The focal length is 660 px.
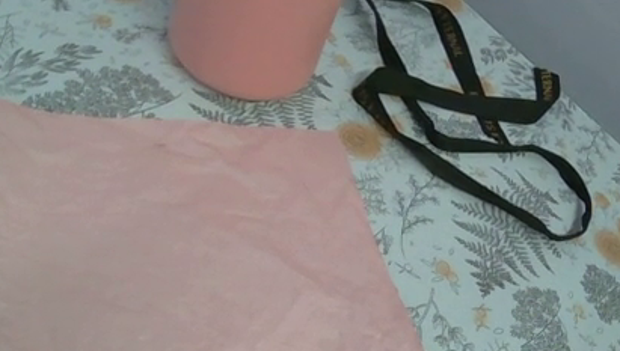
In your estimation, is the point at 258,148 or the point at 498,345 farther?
the point at 258,148

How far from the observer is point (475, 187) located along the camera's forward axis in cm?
55.0

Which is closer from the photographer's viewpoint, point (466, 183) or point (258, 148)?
point (258, 148)

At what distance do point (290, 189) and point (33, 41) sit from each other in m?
0.217

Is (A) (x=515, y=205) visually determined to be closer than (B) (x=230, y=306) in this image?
No

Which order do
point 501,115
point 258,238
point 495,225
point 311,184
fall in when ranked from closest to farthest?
point 258,238
point 311,184
point 495,225
point 501,115

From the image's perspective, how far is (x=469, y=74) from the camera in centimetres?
66.4

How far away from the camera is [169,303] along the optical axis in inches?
15.40

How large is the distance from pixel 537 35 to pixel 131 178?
0.548 meters

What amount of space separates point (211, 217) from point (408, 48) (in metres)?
0.312

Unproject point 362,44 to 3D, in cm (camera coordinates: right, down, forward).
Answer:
(5.2, -12.6, 64.0)

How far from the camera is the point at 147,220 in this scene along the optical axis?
16.67 inches

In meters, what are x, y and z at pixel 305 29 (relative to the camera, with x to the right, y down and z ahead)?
(-0.003, -0.107, 0.488)

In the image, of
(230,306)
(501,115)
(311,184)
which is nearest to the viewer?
(230,306)

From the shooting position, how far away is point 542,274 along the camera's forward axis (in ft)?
1.702

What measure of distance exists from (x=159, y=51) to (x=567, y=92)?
0.498 m

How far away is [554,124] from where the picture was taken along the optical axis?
666 mm

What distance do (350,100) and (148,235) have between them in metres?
0.234

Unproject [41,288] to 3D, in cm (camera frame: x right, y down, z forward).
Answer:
(-15.1, 6.4, 37.0)

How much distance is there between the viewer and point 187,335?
0.381 meters

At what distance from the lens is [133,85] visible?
1.636 feet

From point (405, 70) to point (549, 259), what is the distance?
0.715 feet

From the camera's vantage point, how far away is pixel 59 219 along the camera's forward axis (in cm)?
40.2
